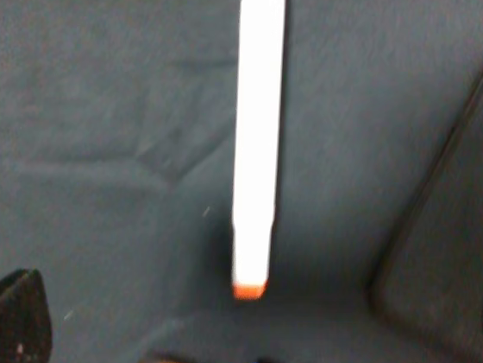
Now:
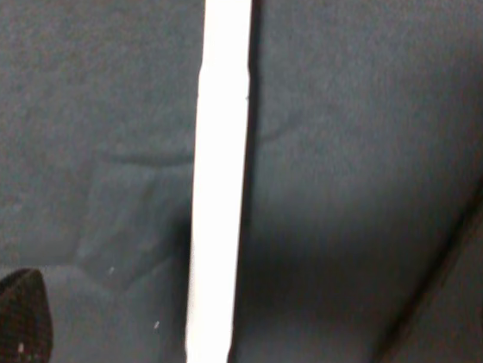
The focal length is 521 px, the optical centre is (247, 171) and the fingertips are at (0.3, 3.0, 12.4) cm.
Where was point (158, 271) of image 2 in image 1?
[207, 162]
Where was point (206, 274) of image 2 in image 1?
[251, 156]
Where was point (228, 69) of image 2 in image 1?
out of view
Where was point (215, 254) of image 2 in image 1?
[259, 137]
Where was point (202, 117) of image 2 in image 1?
[244, 18]
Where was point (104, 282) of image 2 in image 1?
[161, 174]
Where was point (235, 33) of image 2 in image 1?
out of view
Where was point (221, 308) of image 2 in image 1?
[264, 186]
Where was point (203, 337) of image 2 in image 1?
[249, 213]
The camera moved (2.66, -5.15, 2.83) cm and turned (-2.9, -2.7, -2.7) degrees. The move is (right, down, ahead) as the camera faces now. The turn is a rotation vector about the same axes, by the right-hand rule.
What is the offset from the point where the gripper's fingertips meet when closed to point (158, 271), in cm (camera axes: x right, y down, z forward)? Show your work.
Match in image 1: (207, 162)
Lens distortion: small
Without the rotation = (207, 162) rotated by (2.9, 2.7, 2.7) degrees = (233, 134)
Shift in y = 134 - 271 = -137 px
Pixels from centre = 134 - 171 = -37 px
Depth = (focal length × move down - pixels from centre × move ahead) / shift = (521 × (-5.15) - (-37) × 2.83) / (-137) = (-2683.15 - (-104.71)) / (-137) = -2578.44 / (-137) = 18.8 cm
Right of the camera = (x - centre x) × depth / focal length = (158 - 247) × 18.8 / 521 = -3.2 cm
Down from the camera = (y - centre y) × depth / focal length = (271 - 171) × 18.8 / 521 = 3.6 cm
From the fingertips = (right, down, depth) - fingertips = (-3.2, 3.6, 18.8) - (0.3, 3.0, 12.4) = (-3.5, 0.6, 6.4) cm
Would the fingertips close on that exact spot? no
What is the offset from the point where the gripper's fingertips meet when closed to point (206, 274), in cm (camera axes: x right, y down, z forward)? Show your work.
Match in image 1: (251, 156)
Lens distortion: small
Without the rotation = (251, 156) rotated by (2.9, 2.7, 2.7) degrees = (277, 130)
Shift in y = 130 - 274 = -144 px
Pixels from centre = 130 - 171 = -41 px
Depth = (focal length × move down - pixels from centre × move ahead) / shift = (521 × (-5.15) - (-41) × 2.83) / (-144) = (-2683.15 - (-116.03)) / (-144) = -2567.12 / (-144) = 17.8 cm
Right of the camera = (x - centre x) × depth / focal length = (206 - 247) × 17.8 / 521 = -1.4 cm
Down from the camera = (y - centre y) × depth / focal length = (274 - 171) × 17.8 / 521 = 3.5 cm
From the fingertips = (right, down, depth) - fingertips = (-1.4, 3.5, 17.8) - (0.3, 3.0, 12.4) = (-1.7, 0.5, 5.4) cm
Would the fingertips close on that exact spot? no
